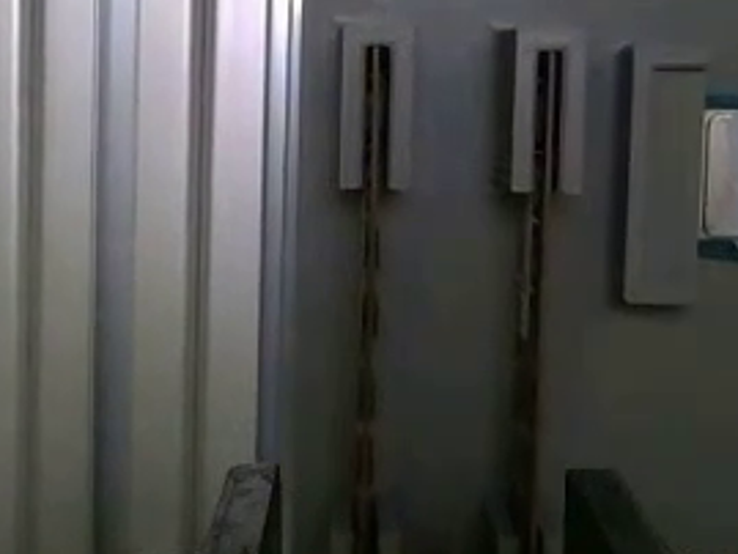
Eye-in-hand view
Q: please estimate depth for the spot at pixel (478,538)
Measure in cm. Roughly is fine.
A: It's about 26 cm away.
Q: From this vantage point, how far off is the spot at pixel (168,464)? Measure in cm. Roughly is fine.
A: Estimated at 26 cm.
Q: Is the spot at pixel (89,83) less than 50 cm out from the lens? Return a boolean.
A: true
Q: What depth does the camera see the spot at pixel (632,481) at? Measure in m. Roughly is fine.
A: Maybe 0.26 m.
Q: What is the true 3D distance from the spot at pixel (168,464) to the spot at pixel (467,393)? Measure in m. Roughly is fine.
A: Straight line: 0.07 m.
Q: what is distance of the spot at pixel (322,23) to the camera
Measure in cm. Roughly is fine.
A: 24 cm from the camera.
